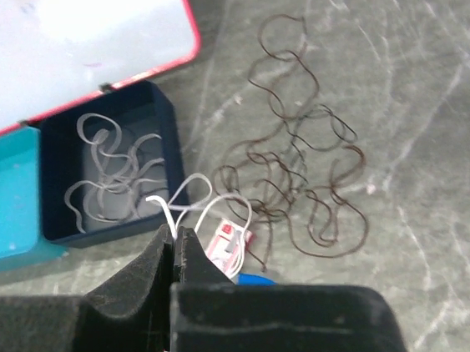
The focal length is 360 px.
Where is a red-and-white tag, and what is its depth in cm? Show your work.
Position in the image: (224, 245)
Opposite edges: (213, 237), (238, 252)
Apparent size = sqrt((238 - 213)**2 + (252 - 237)**2) = 29 px
Actual size ~ 3.3 cm
Depth = focal length * actual size / apparent size = 360 * 3.3 / 29 = 41.0 cm
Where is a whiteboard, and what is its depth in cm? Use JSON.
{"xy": [22, 49], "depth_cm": 51.3}
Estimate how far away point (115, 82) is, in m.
0.505
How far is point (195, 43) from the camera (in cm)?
46.0
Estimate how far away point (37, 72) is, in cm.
52.4
